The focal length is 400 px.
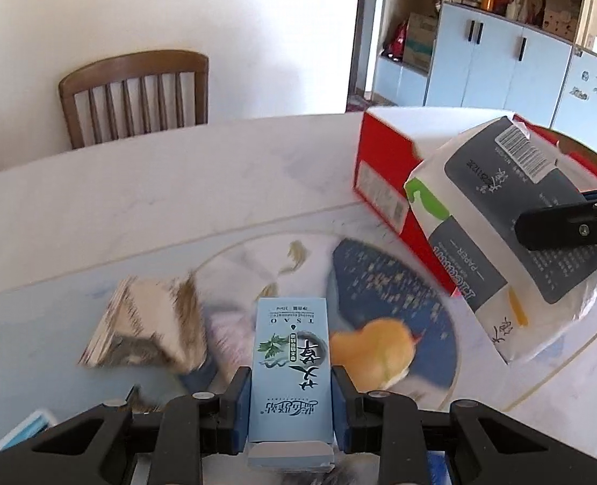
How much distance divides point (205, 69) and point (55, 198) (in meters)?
0.79

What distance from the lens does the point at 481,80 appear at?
2149 mm

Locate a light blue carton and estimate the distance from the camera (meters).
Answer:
(292, 368), 0.136 meters

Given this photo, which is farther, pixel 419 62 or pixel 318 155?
pixel 419 62

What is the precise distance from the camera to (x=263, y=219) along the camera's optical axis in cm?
42.6

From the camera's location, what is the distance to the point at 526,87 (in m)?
1.88

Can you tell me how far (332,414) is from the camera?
0.12 metres

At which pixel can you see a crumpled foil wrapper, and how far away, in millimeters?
[150,325], 257 millimeters

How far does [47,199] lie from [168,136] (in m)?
0.22

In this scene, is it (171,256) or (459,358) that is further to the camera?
(171,256)

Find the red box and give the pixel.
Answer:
(383, 175)

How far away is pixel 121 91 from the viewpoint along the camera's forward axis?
1050 millimetres

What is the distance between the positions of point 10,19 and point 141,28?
39.8 centimetres

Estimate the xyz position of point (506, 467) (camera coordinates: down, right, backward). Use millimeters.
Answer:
(41, 39, -59)

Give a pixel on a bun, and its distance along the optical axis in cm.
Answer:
[373,352], 24.6 cm

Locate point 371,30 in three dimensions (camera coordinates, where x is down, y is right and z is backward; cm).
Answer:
(-167.0, 56.5, -281.7)

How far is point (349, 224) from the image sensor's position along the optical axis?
433 mm

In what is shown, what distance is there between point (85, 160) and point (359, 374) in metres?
0.49

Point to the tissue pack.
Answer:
(504, 234)

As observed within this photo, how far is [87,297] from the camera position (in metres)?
0.32

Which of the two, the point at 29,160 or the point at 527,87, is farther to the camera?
the point at 527,87

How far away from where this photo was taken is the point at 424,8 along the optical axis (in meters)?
2.49
